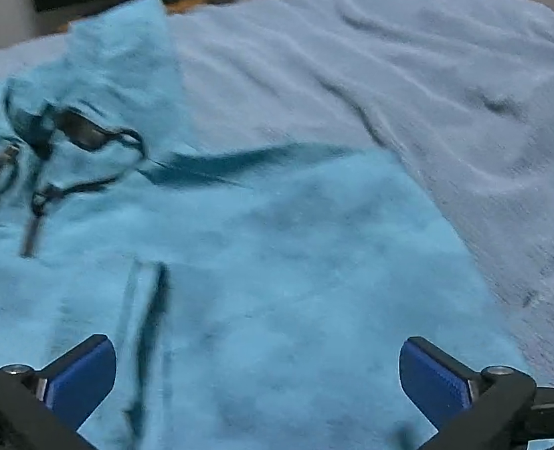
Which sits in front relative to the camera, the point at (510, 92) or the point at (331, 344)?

The point at (331, 344)

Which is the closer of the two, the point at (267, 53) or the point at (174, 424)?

The point at (174, 424)

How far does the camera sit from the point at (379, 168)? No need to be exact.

About 0.34 metres

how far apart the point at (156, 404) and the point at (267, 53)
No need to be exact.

About 0.54 metres

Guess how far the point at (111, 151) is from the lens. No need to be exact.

About 0.42 metres

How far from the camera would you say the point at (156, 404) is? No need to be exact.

About 0.24 metres

